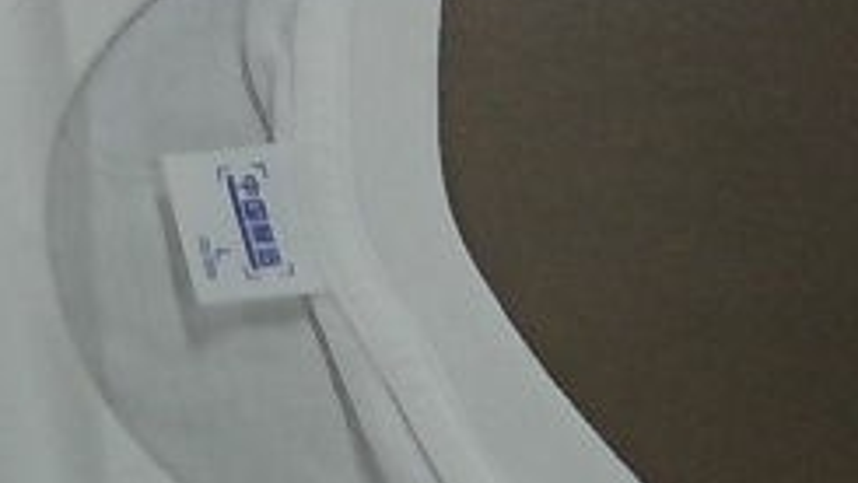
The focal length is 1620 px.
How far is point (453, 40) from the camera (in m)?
0.32
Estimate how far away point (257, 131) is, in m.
0.30
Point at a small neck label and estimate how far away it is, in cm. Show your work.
Pixel: (229, 197)
Edges: (223, 153), (257, 300)
Size in pixels = sqrt((257 - 223)^2 + (300 - 153)^2) = 151 px
True size: about 2.8 cm
Depth = focal length * true size / size in pixels = 1620 * 2.8 / 151 = 30.0 cm
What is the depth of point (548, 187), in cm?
30.0
